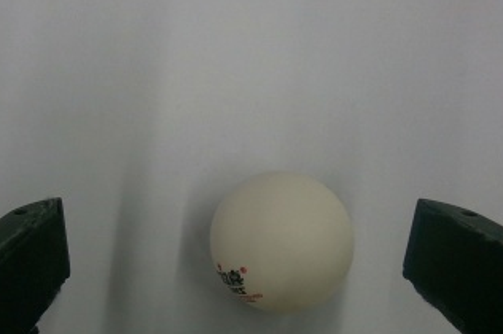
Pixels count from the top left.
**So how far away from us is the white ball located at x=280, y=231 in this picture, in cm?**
That's 8.5 centimeters.

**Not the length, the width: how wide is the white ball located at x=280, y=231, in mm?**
Around 38 millimeters across.

